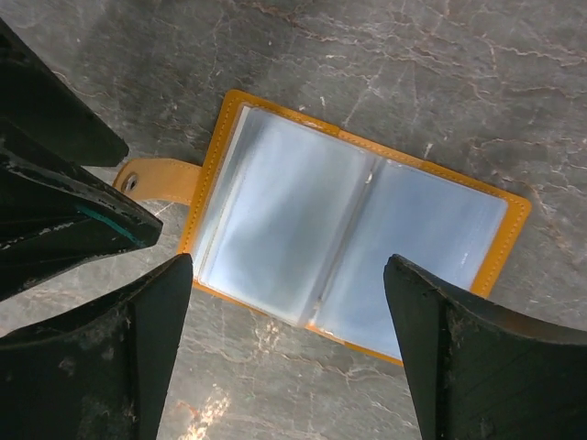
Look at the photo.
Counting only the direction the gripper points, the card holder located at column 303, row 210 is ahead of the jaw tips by 3.6 centimetres.
